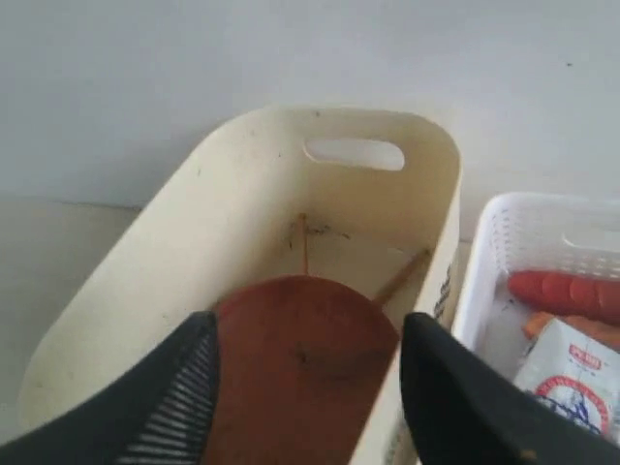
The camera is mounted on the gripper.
Would the hand remain short of the brown plate located at <291, 387> following a 14 inches forward move along its axis?

no

Follow the gripper's pointing line: does it get within 1 inch of the cream bin located at <243, 194>?

no

gripper pushed 4 inches where it points... still short of the cream bin located at <243, 194>?

yes

